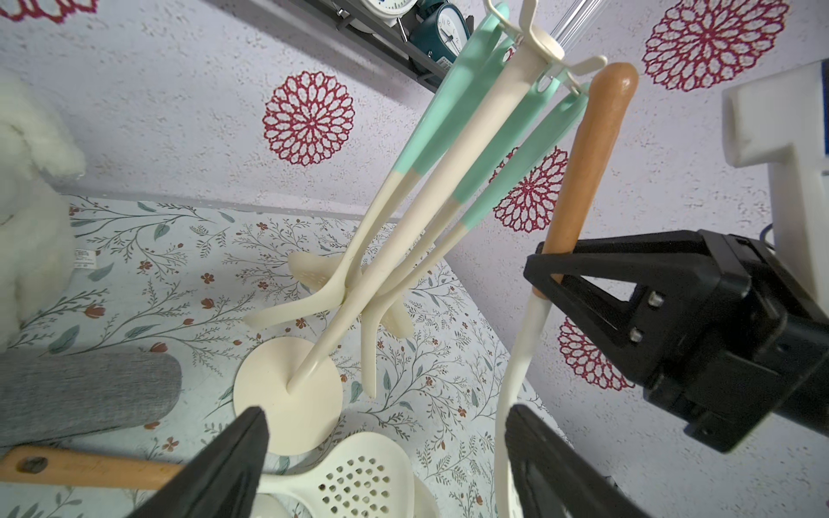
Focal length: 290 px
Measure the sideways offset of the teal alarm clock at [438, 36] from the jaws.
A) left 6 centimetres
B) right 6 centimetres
B
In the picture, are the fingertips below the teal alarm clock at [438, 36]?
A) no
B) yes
B
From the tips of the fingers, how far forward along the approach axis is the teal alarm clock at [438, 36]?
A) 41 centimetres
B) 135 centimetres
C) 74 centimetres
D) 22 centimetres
A
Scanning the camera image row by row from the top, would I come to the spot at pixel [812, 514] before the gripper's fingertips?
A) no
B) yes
A
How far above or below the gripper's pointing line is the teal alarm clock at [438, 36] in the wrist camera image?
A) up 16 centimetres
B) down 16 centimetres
A
